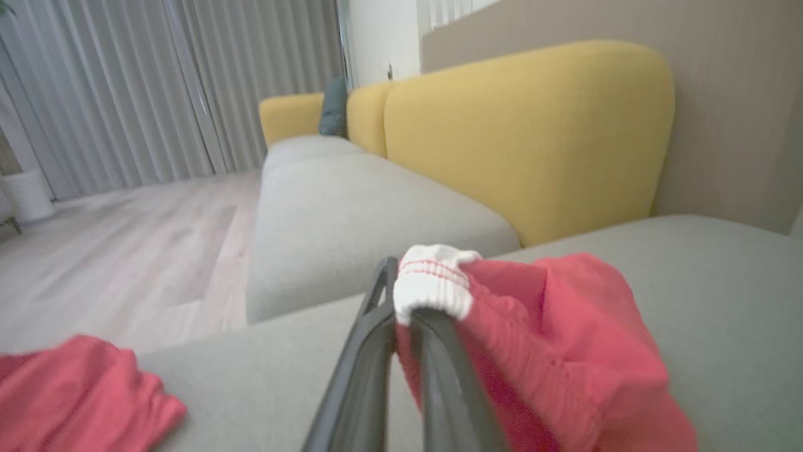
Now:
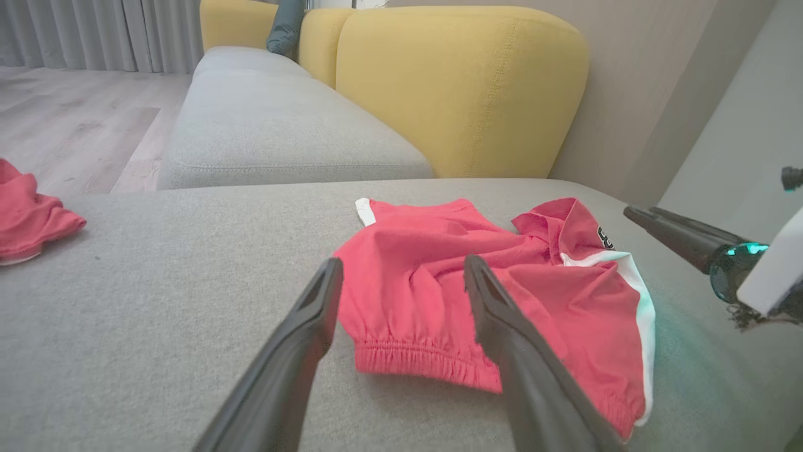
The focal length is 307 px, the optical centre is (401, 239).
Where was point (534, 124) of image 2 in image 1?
[626, 160]
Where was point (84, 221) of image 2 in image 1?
[184, 409]
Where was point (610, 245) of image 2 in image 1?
out of view
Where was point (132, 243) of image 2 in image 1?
[236, 431]
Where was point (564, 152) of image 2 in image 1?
[664, 180]
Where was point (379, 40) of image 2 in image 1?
[426, 107]
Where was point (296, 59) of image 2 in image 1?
[346, 136]
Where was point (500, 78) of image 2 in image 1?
[577, 122]
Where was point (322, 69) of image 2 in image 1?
[372, 142]
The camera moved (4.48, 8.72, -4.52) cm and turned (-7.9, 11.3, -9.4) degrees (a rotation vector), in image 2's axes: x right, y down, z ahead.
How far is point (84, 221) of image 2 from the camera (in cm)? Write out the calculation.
Same point in image 1: (184, 409)
Lens distortion: too large to triangulate
Depth by eye ~ 25.8 cm
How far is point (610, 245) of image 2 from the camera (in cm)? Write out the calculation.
Same point in image 1: out of view, so can't triangulate
Depth by eye ~ 32.6 cm
